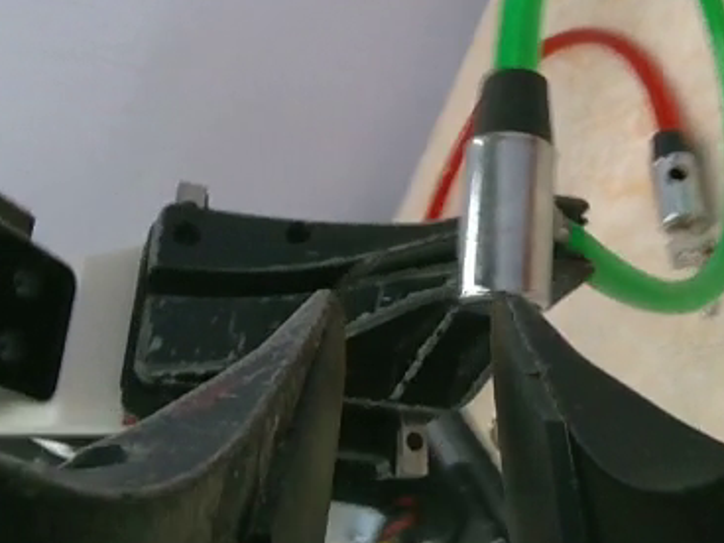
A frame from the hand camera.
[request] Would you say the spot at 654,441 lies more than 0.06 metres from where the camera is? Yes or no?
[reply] yes
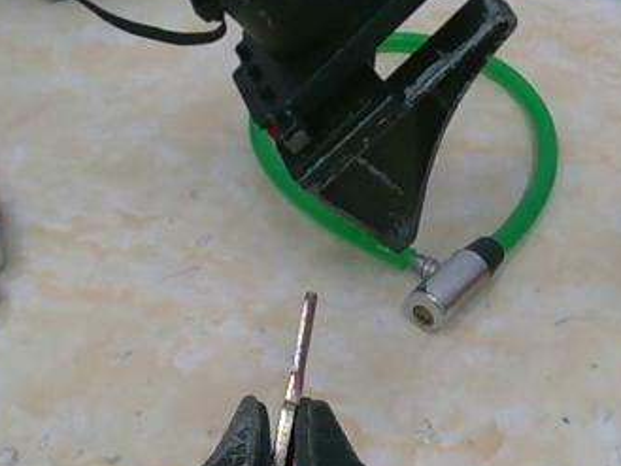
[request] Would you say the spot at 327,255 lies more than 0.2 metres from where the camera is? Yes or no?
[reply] yes
